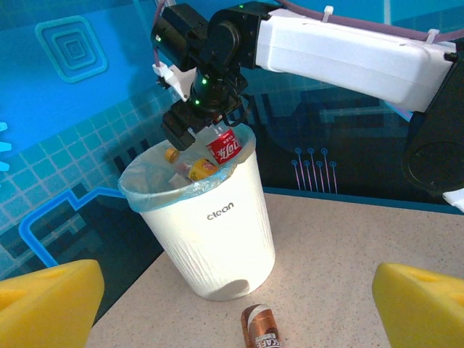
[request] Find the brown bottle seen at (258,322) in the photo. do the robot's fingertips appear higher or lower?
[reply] The robot's fingertips are higher in the photo.
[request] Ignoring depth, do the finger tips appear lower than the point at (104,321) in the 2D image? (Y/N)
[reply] N.
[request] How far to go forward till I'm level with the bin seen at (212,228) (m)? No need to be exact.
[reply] That'd be 0.31 m.
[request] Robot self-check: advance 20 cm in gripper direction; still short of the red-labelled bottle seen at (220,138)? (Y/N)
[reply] Y.
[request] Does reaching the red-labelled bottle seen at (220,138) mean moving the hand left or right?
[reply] The answer is left.
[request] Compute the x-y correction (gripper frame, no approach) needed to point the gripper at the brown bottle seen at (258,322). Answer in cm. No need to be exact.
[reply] Go 4 cm right and 36 cm down.
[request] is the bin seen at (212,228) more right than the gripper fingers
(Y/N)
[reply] N.
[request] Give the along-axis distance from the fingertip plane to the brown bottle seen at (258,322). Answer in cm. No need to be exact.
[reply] 23 cm in the pointing direction.
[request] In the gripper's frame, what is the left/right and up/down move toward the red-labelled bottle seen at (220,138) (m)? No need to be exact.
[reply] You'd move 0.03 m left and 0.10 m down.
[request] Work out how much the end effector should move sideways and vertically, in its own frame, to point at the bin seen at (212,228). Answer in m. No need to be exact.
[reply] The gripper should go 0.04 m left and 0.22 m down.
